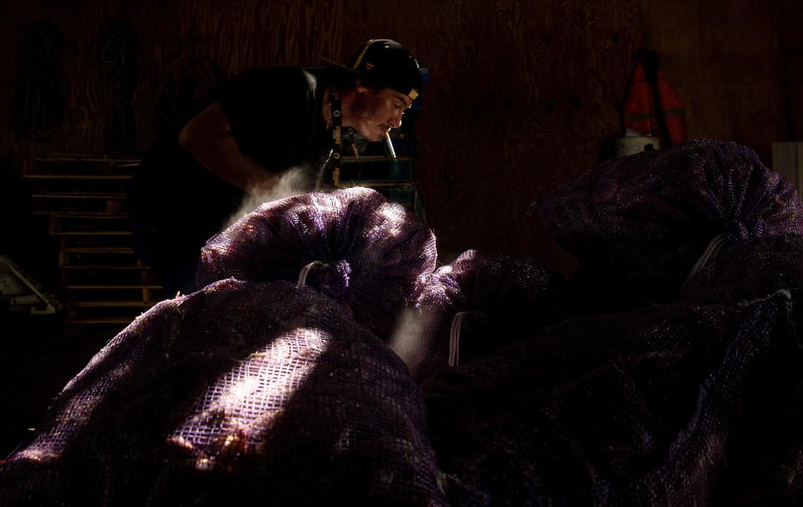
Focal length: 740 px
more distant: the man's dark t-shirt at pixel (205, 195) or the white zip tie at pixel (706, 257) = man's dark t-shirt
